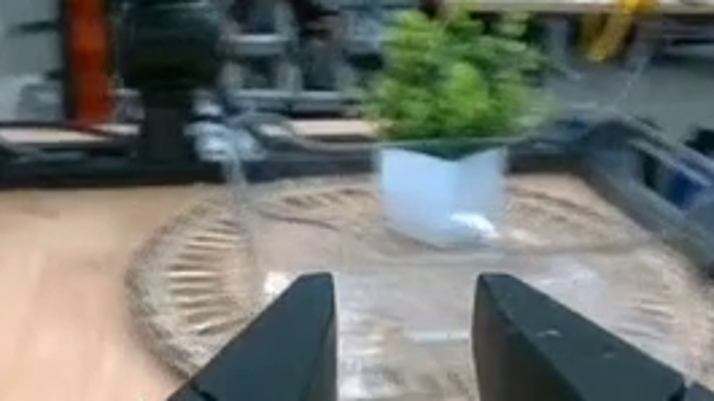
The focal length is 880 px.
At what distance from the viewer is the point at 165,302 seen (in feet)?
1.782

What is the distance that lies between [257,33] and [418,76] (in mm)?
1973

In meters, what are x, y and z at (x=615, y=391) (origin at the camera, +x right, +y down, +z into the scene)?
(0.022, 0.016, 0.076)

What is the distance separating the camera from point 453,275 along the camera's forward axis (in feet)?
1.810

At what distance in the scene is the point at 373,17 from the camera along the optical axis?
250.3 cm

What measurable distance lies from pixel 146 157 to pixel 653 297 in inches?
17.54

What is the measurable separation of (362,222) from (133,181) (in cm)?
22.7

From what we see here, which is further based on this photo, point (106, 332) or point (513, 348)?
point (106, 332)

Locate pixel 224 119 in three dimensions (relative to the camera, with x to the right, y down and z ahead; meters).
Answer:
(-0.124, -0.076, 0.811)

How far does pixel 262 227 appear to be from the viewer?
0.653m

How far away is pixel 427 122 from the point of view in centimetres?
60.1

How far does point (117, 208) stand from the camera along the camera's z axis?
0.717 meters

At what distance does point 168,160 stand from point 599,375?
716mm

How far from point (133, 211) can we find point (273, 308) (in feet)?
2.103

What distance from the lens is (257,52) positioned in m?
2.502

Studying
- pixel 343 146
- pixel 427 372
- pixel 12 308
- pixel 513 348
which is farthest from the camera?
pixel 343 146

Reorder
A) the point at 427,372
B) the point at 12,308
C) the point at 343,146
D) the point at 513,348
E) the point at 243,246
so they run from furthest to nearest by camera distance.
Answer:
the point at 343,146 → the point at 243,246 → the point at 12,308 → the point at 427,372 → the point at 513,348

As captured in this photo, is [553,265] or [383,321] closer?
[383,321]

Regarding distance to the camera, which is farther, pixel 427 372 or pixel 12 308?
pixel 12 308

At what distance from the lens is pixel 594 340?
0.286 feet

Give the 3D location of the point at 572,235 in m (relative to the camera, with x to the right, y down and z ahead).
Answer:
(0.153, 0.024, 0.632)

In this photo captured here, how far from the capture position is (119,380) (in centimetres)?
47.2

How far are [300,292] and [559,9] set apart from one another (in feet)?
8.401
